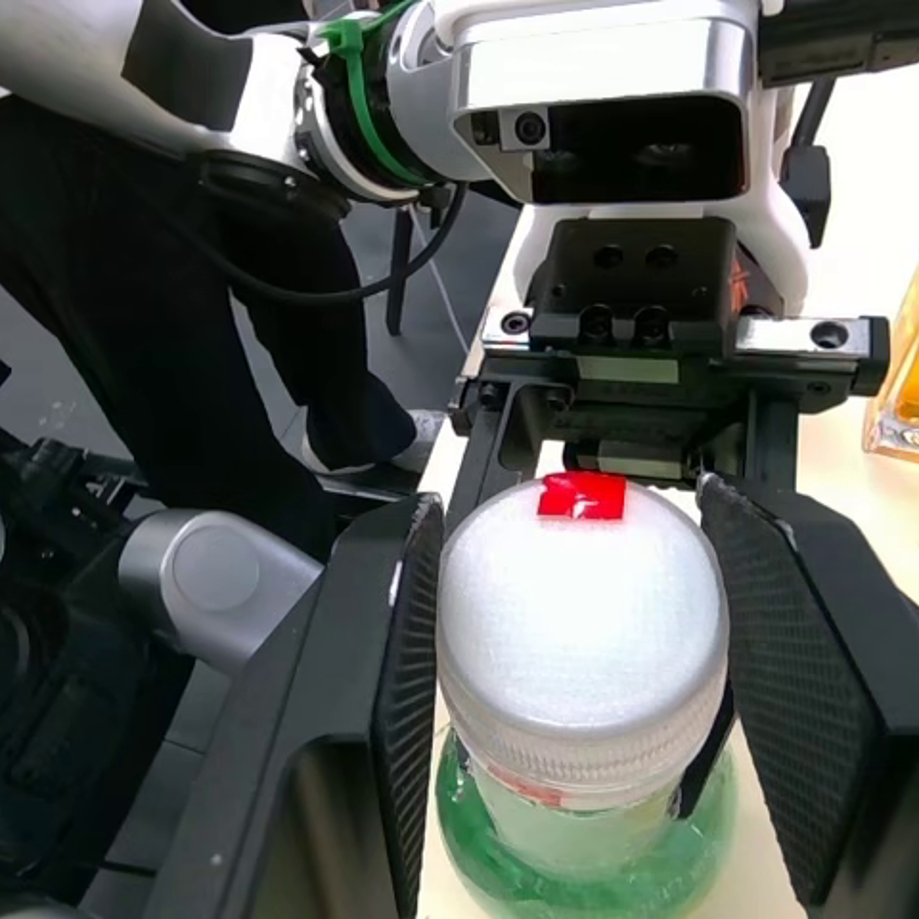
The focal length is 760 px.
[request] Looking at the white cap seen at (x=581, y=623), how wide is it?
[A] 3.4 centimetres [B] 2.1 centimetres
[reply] [A] 3.4 centimetres
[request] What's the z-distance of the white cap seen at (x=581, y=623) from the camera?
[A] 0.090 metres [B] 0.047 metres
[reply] [A] 0.090 metres
